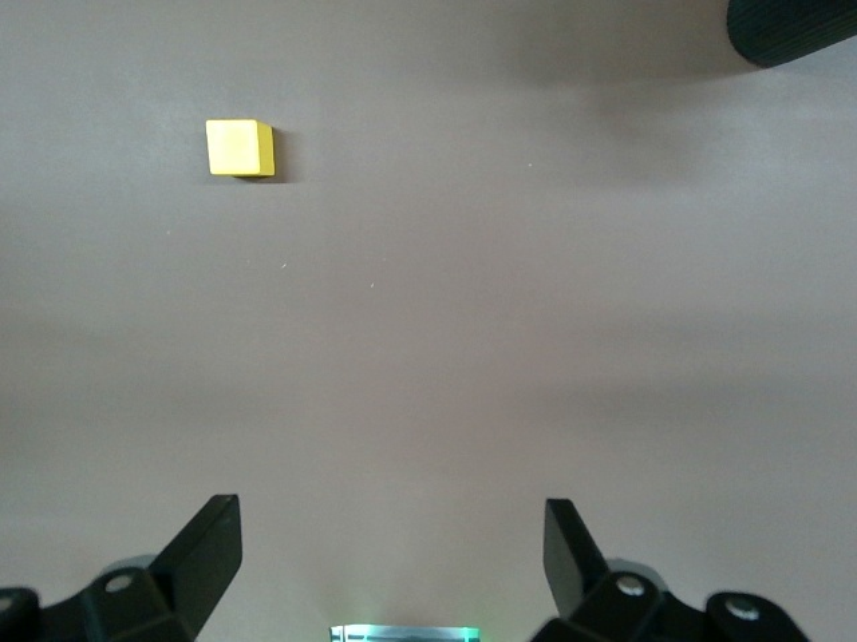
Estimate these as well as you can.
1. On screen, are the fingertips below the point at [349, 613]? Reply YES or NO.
NO.
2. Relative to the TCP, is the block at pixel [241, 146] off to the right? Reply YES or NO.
NO.
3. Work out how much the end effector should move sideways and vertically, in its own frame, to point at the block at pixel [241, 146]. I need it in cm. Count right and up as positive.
-16.5, 18.8
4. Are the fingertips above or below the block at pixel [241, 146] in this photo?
Below.
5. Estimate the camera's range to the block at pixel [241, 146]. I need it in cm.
48.5
